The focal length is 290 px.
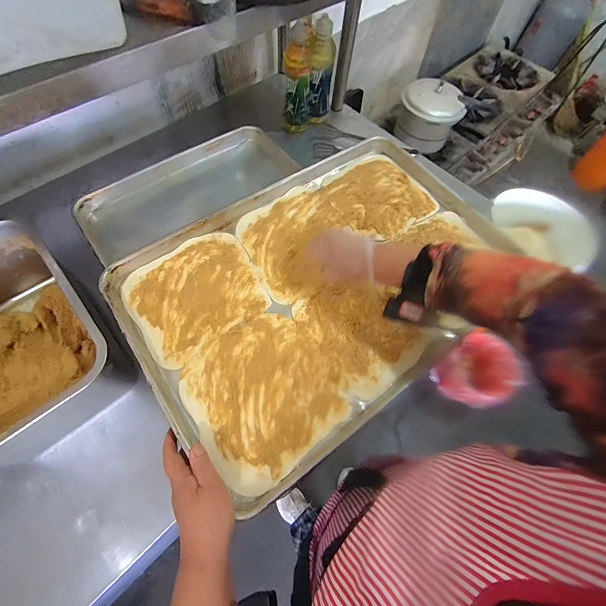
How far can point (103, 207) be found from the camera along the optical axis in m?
0.555

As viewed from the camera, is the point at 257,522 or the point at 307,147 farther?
the point at 257,522

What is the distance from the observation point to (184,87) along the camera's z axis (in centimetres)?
83.8

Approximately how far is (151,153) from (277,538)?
51.57 inches

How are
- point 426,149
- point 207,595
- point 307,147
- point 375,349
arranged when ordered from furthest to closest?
1. point 426,149
2. point 307,147
3. point 375,349
4. point 207,595

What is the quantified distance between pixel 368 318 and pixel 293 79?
656 millimetres

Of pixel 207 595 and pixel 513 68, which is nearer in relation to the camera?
pixel 207 595

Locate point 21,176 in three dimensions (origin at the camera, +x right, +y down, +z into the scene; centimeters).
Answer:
(-67.6, -30.5, 72.3)

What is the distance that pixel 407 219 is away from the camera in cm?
54.5

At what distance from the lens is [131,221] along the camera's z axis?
558 mm

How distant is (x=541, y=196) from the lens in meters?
0.896

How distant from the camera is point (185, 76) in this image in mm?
816

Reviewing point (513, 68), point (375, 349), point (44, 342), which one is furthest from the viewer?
point (513, 68)

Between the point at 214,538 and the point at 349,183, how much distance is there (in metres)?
0.584

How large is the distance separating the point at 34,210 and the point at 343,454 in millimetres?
1302

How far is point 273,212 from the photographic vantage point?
542 millimetres

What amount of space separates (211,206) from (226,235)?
0.130 meters

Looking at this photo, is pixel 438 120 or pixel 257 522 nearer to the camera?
pixel 257 522

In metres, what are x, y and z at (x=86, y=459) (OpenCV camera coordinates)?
(-0.350, 0.253, 0.478)

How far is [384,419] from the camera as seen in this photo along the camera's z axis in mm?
1256

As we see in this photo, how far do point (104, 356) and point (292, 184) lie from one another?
41.7 centimetres

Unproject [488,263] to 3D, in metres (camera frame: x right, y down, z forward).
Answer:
(0.206, -0.044, 0.326)

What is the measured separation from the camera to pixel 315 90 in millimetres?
794
